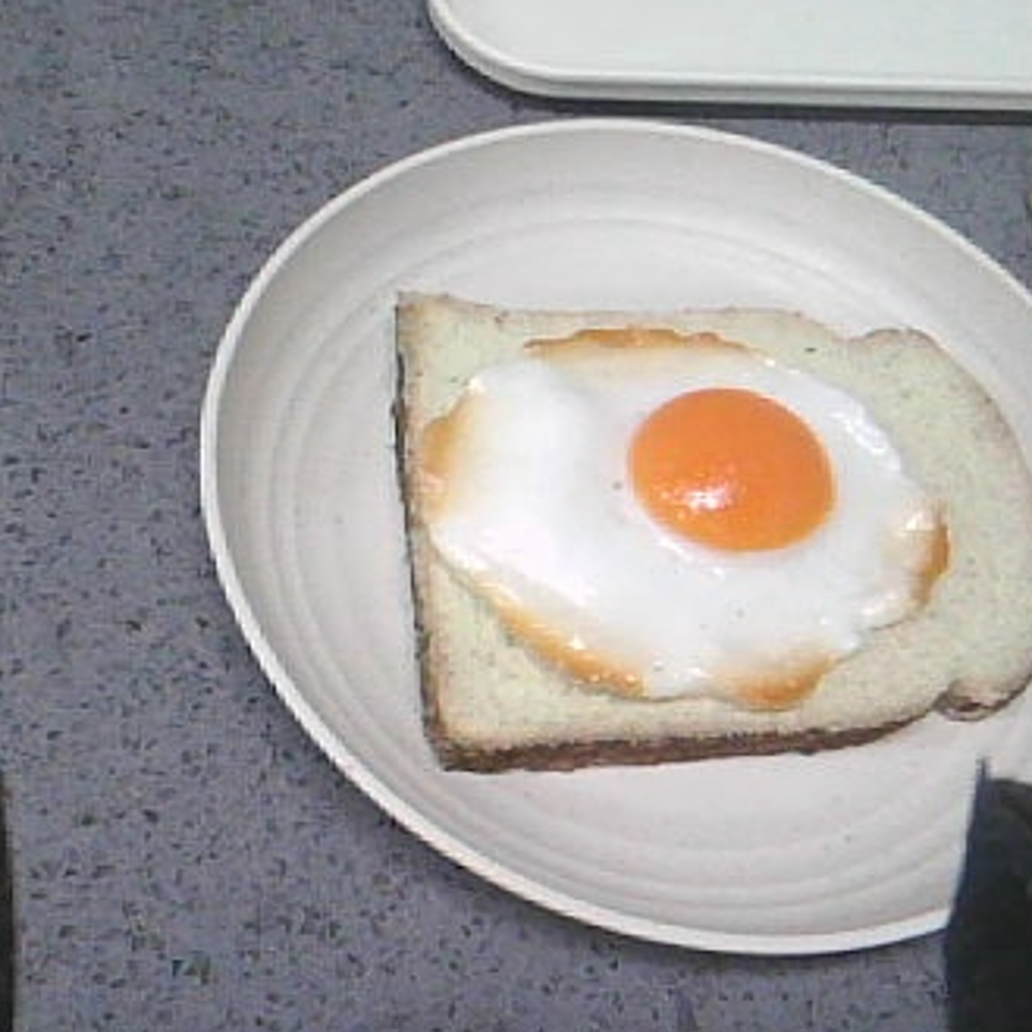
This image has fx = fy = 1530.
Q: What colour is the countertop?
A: The countertop is a speckled bluish grey with dark flecks.
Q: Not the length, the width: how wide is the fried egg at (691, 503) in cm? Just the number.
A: 9.0
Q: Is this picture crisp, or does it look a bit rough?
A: It looks a bit soft and grainy, though everything on the plate is still easy to make out.
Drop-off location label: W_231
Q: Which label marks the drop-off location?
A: The drop-off location is labelled W_231.
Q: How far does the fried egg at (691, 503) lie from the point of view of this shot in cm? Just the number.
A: 30.4
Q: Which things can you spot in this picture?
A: I can see a fried egg on a slice of bread on a plate, a pale rounded-corner object at the top, a speckled surface, and dark shapes at the edges.
